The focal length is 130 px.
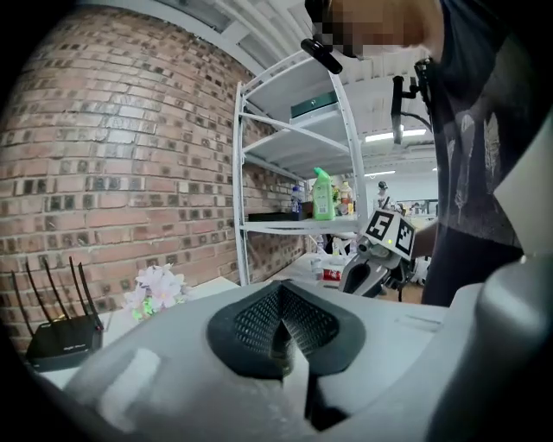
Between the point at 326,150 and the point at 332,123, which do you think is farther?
the point at 326,150

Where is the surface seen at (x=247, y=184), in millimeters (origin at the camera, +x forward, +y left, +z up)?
(812, 200, 221)

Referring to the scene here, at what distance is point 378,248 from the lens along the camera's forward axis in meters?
0.198

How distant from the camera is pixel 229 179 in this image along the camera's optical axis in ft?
2.284

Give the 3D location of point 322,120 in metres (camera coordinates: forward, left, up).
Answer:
(0.423, -0.171, 0.383)

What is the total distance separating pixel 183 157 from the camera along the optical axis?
0.481m

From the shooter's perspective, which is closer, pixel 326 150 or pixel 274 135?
pixel 274 135

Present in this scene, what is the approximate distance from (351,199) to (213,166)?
2.634ft

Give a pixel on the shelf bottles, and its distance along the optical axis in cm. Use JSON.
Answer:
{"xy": [324, 193], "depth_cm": 52.9}

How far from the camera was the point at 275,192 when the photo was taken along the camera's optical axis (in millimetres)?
1050

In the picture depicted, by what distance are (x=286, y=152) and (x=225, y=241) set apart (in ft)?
2.060

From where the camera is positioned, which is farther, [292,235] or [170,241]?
[292,235]

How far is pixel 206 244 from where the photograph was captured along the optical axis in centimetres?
57.5

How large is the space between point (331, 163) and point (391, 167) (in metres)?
5.061

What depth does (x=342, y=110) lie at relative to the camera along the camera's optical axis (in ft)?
1.142

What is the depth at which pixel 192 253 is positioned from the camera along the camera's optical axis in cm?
51.5

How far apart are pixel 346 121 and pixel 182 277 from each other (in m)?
0.673

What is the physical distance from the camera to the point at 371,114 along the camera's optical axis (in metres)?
1.920
